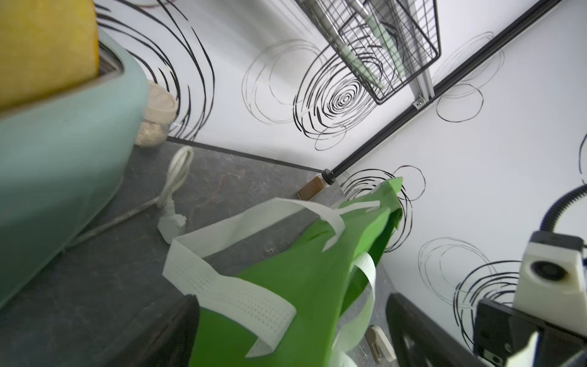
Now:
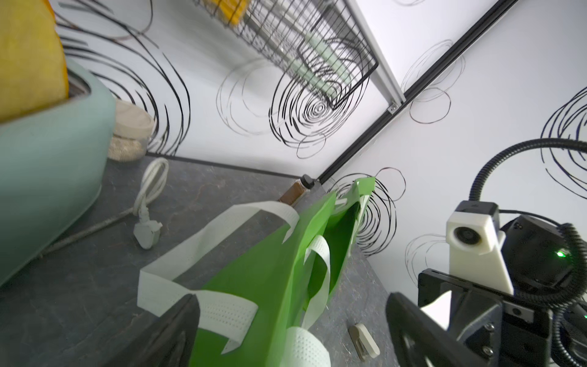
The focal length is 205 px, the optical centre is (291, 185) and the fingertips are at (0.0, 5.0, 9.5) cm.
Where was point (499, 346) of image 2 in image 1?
out of view
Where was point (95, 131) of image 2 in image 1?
[126, 115]
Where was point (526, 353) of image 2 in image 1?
out of view
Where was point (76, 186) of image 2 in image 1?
[101, 173]
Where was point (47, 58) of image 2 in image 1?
[79, 26]
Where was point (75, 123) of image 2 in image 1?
[107, 105]
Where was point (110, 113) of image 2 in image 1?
[142, 95]
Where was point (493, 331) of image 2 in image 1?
out of view
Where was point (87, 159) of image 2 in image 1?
[115, 144]
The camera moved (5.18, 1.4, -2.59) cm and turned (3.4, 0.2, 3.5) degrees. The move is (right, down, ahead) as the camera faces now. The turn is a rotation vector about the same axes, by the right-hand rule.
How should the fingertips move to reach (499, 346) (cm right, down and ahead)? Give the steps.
Same point in image 1: out of view, so can't triangulate
Estimated depth ≈ 18.9 cm
Right of the camera ≈ 19.3 cm
Down from the camera ≈ 14.0 cm
From the fingertips = (right, down, depth) − fingertips = (19.3, 14.0, 18.9) − (0.0, 5.0, 9.5) = (19.3, 9.0, 9.4) cm
Would the fingertips close on that exact spot? no
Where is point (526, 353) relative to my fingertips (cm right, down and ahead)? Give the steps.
Same point in image 1: out of view, so can't triangulate
Estimated depth ≈ 17.9 cm
Right of the camera ≈ 20.7 cm
Down from the camera ≈ 13.8 cm
From the fingertips = (right, down, depth) − fingertips = (20.7, 13.8, 17.9) − (0.0, 5.0, 9.5) = (20.7, 8.8, 8.4) cm
Would the fingertips close on that exact spot? no
